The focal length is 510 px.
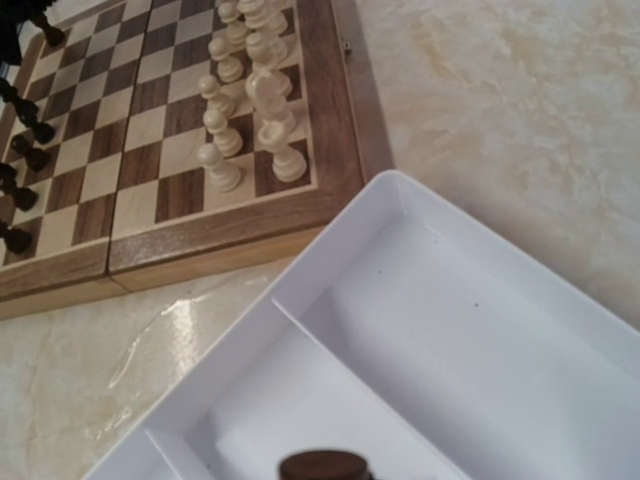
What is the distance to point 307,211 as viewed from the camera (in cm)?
24.6

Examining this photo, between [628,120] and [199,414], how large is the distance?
0.882 ft

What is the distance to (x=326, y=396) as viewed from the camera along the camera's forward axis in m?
0.22

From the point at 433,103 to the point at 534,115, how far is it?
5.8 cm

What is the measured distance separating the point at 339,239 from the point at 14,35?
11.47 inches

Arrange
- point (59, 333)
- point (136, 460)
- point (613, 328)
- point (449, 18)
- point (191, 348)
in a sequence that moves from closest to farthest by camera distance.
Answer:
point (613, 328), point (136, 460), point (191, 348), point (59, 333), point (449, 18)

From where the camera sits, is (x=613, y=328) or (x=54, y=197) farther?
(x=54, y=197)

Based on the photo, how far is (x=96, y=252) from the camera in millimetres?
274

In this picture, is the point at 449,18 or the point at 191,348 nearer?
the point at 191,348

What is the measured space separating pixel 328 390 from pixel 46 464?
0.17 meters

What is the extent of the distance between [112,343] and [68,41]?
287 mm

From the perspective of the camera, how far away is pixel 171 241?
0.858ft

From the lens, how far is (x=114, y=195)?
291mm

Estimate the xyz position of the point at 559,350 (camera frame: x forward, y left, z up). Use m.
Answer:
(0.204, -0.105, -0.047)

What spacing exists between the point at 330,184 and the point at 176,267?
0.09 meters

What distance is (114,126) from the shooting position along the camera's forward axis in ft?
1.06

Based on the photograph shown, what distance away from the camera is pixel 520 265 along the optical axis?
200mm

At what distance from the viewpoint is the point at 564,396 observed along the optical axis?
0.639ft

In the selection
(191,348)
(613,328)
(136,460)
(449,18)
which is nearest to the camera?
(613,328)

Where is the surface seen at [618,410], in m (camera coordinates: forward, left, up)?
(0.185, -0.125, -0.070)

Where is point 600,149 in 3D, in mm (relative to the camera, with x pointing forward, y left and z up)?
(244, -149, 47)

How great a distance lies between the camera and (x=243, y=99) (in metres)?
0.30
